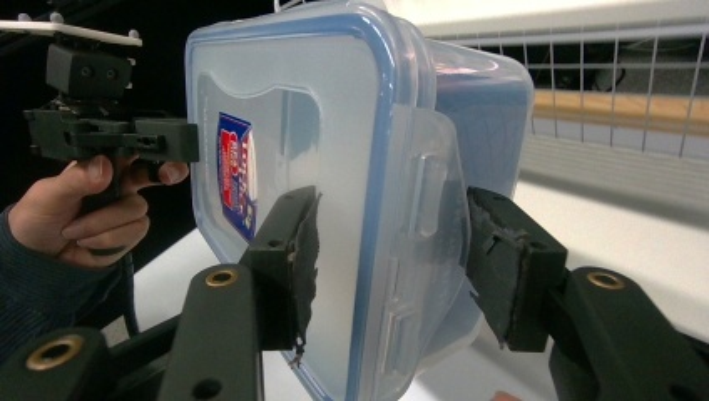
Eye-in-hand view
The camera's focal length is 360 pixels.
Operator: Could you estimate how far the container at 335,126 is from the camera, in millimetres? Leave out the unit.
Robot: 94
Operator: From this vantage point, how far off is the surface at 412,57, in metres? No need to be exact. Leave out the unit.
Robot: 0.08
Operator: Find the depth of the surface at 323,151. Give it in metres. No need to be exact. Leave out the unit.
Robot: 0.10
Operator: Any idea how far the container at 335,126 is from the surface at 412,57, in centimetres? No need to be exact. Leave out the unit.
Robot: 3
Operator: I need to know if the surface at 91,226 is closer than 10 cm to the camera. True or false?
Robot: False.
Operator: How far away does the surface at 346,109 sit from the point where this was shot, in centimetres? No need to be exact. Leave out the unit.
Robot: 9
